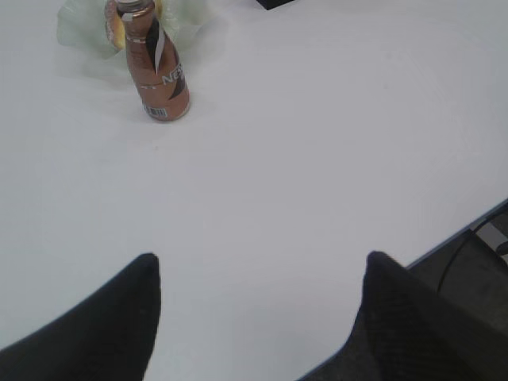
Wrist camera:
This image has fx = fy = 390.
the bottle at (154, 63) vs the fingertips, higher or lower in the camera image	higher
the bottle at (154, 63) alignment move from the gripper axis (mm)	left: 109; up: 37
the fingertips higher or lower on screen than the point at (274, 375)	higher
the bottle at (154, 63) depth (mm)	412
